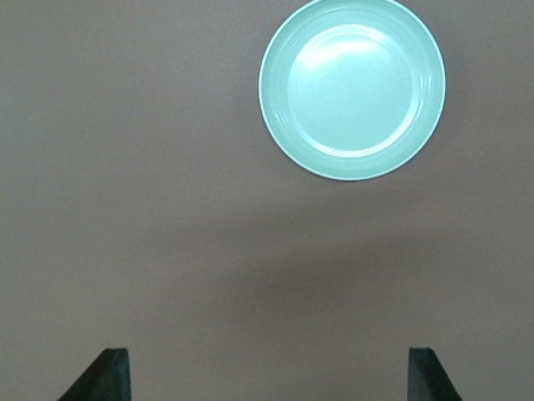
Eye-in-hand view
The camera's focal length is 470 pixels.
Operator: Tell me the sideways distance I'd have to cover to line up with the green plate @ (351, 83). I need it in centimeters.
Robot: Right: 6.6 cm.
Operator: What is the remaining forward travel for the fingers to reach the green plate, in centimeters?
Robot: 36.7 cm.
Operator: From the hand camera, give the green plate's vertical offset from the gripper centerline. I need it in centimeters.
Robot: Up: 13.6 cm.
